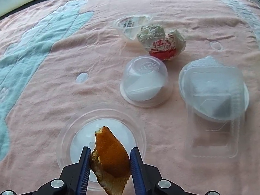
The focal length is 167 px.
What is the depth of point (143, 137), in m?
0.177
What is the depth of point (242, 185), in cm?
12.0
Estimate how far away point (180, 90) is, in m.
0.179
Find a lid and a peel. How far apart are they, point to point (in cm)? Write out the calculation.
Lid: pixel (66, 138), depth ≈ 19.5 cm
Peel: pixel (111, 160), depth ≈ 11.3 cm
Gap across the image ≈ 5.4 cm
Depth gap = 19.5 - 11.3 = 8.2 cm
Straight-line distance = √(gap across the image² + depth gap²) = √(5.4² + 8.2²) = 9.8 cm
